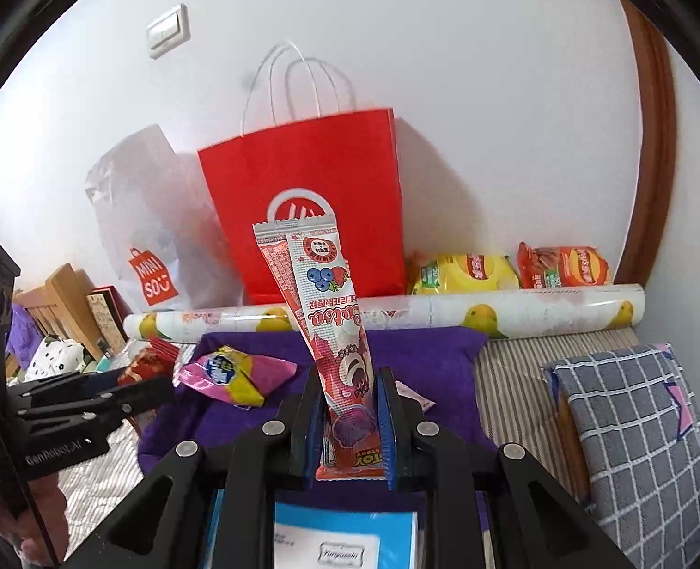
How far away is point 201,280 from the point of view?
38.1cm

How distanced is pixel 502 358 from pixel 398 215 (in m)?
0.212

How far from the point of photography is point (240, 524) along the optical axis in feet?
0.129

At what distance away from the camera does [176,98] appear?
333 millimetres

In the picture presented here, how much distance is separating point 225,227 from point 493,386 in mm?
381

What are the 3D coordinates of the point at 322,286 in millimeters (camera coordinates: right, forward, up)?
(-10, 107, -1)

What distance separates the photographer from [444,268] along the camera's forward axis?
0.381 meters

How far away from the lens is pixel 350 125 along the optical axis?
256 mm

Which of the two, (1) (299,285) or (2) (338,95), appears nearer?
(1) (299,285)

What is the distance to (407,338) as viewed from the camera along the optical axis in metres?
0.313

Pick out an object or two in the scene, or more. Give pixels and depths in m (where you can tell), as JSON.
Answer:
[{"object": "blue box", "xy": [345, 542], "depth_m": 0.123}, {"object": "checked cushion", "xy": [636, 439]}]

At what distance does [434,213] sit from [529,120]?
21.7 centimetres

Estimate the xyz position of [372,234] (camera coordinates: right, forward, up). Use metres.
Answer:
(0.026, 0.322, 0.058)

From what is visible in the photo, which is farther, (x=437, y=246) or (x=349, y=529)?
(x=437, y=246)

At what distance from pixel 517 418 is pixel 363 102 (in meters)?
0.428

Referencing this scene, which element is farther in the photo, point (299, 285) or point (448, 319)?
point (448, 319)

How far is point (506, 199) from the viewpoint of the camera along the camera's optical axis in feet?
1.243

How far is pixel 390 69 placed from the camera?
29.9 centimetres
